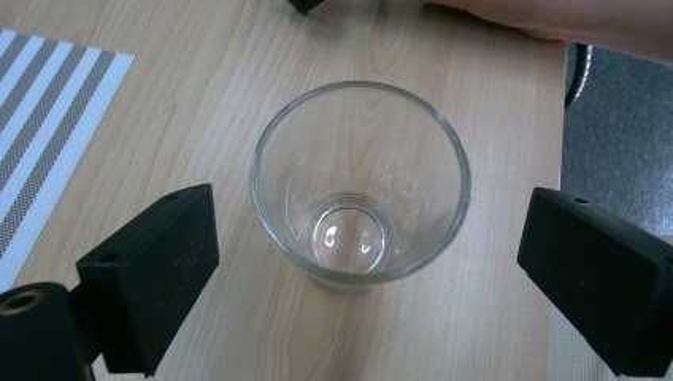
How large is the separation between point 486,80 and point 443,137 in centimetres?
15.8

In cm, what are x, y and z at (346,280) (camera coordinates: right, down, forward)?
(0.3, 2.3, 9.1)

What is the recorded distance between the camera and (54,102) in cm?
23.4

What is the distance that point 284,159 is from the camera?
12.3cm

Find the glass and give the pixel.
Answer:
(361, 183)

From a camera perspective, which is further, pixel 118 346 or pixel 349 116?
pixel 349 116

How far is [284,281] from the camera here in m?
0.196

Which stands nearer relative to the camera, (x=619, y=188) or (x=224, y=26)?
(x=224, y=26)

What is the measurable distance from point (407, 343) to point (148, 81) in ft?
0.783

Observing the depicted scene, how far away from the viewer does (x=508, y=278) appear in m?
0.196

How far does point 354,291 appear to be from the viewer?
0.636 ft

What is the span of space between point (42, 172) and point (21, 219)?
3.1 centimetres

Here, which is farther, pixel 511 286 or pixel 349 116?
pixel 511 286

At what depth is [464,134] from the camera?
0.736ft

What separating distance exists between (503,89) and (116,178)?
10.30 inches

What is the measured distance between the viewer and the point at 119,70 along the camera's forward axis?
24.2cm

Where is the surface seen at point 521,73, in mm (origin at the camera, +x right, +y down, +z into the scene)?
(129, -82, 239)

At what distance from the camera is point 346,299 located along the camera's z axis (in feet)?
0.633
